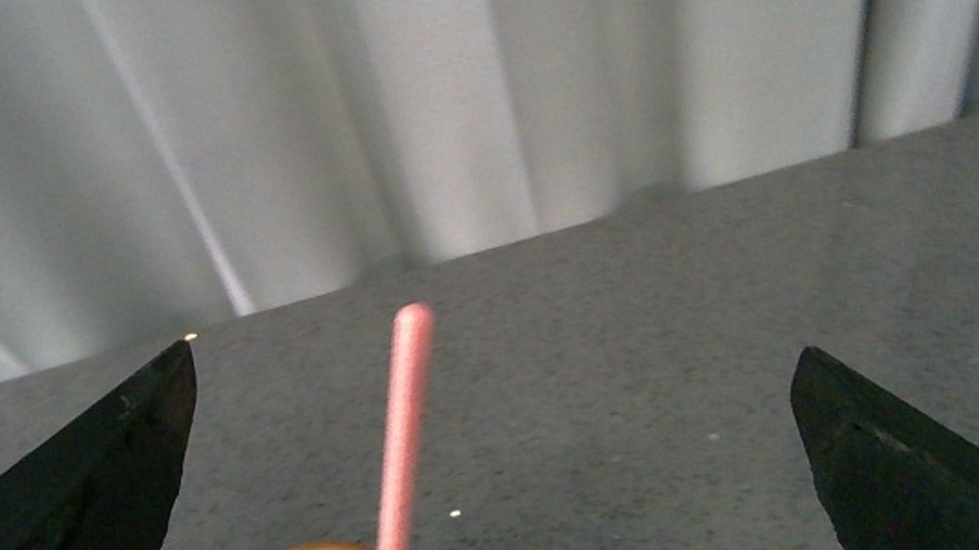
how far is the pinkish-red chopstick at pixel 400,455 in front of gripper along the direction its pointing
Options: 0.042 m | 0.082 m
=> 0.042 m
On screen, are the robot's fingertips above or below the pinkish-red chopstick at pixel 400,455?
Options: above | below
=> above
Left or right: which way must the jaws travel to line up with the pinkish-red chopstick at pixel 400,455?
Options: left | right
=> left
